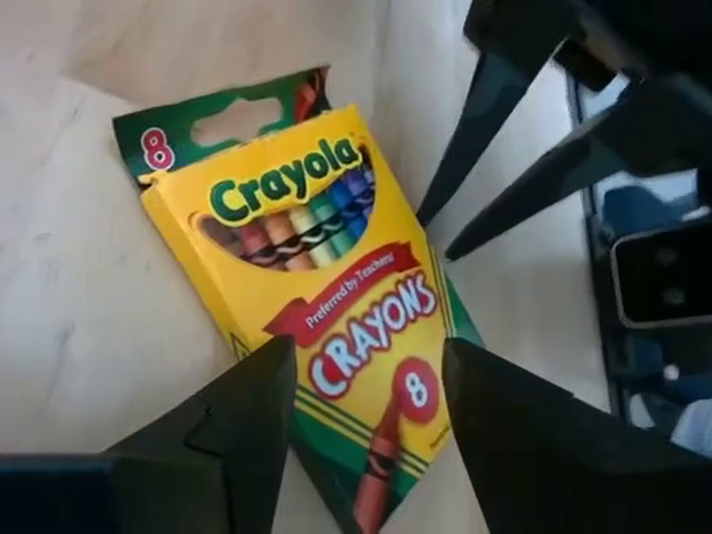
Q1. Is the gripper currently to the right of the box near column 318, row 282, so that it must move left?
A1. yes

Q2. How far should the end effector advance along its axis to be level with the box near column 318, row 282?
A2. 1.8cm forward.

